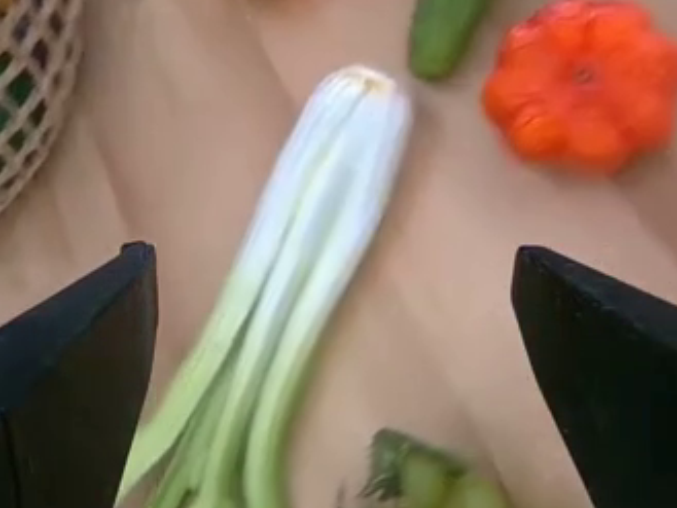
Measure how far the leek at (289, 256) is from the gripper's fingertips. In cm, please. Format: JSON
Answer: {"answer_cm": 22.1}
